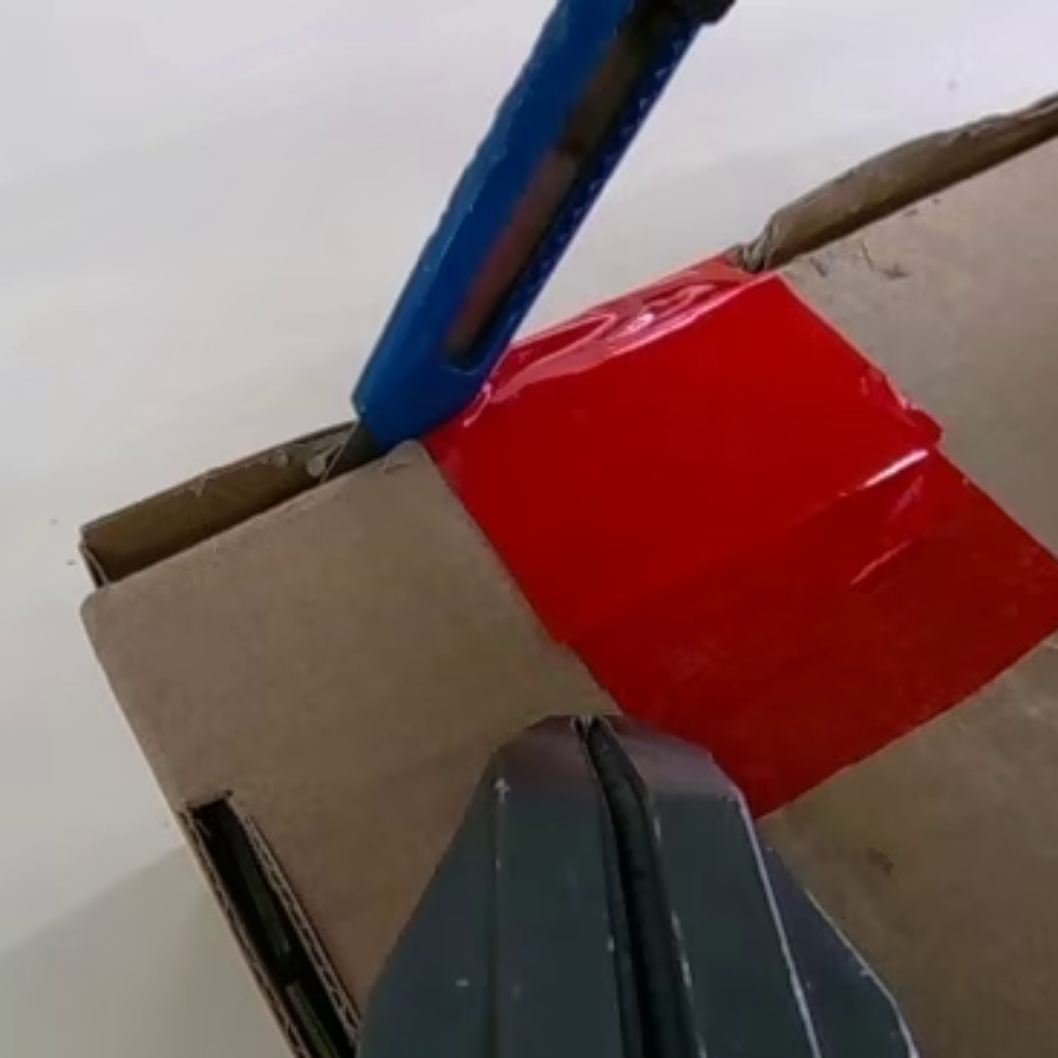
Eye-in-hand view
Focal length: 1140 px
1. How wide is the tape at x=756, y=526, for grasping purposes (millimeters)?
Probably around 57 millimetres.
